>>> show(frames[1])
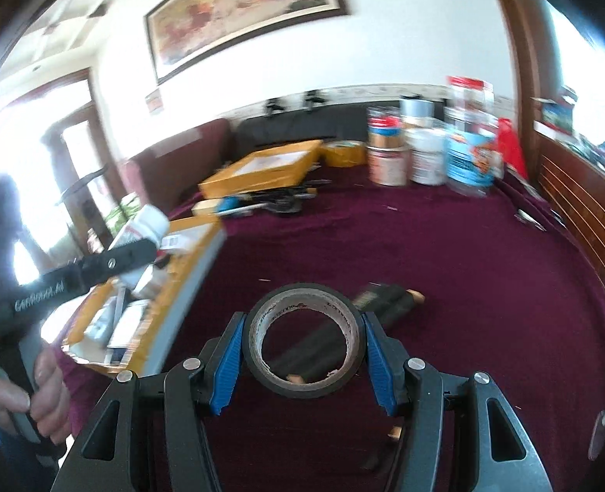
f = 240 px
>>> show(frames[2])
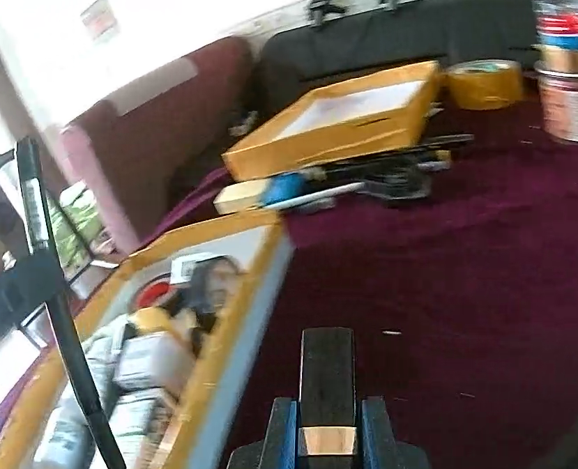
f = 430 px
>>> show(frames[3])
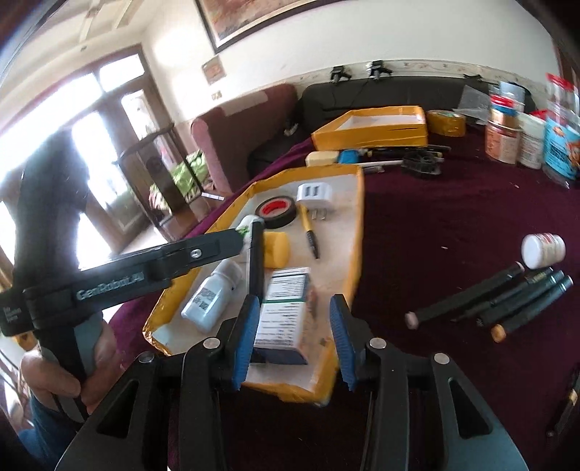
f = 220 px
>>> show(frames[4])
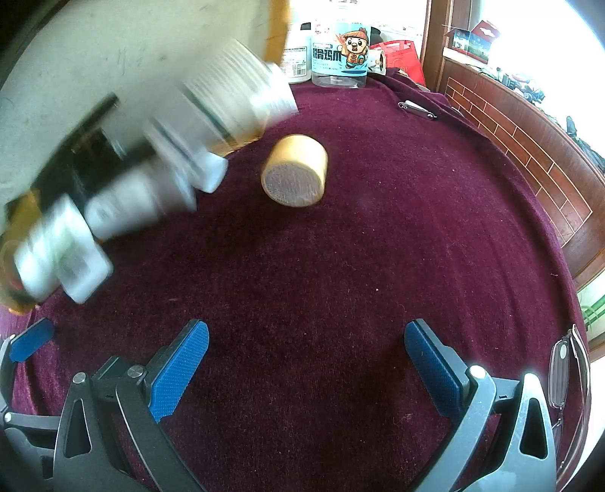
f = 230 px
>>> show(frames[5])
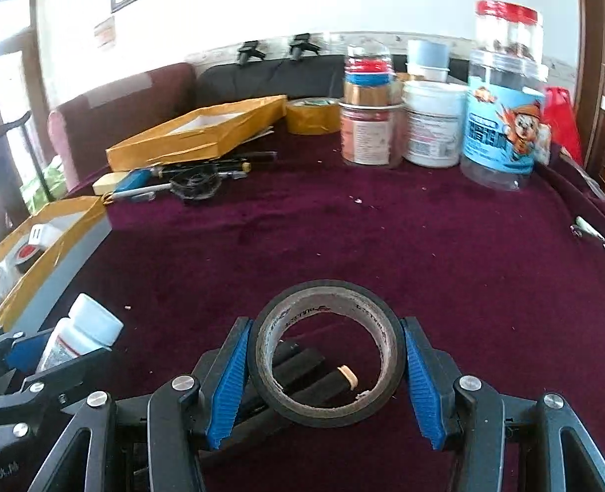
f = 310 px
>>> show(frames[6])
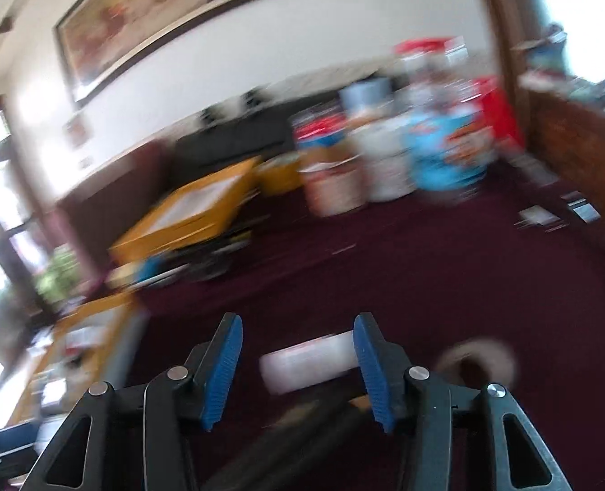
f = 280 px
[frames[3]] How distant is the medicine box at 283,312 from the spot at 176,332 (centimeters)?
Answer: 13.2 cm
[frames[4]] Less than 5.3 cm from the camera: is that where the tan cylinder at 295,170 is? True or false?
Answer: false
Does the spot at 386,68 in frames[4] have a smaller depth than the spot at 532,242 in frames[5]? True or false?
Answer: false
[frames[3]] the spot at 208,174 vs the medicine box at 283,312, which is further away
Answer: the spot at 208,174
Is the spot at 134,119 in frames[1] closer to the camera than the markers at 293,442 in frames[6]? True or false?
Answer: false
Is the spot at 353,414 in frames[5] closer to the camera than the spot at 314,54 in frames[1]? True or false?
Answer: true
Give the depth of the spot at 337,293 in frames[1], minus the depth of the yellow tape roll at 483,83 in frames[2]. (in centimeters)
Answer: -39.2 cm
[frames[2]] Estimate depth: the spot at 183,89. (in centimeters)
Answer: 156.3 cm
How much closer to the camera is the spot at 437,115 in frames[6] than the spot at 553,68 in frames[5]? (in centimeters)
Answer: 69.1 cm
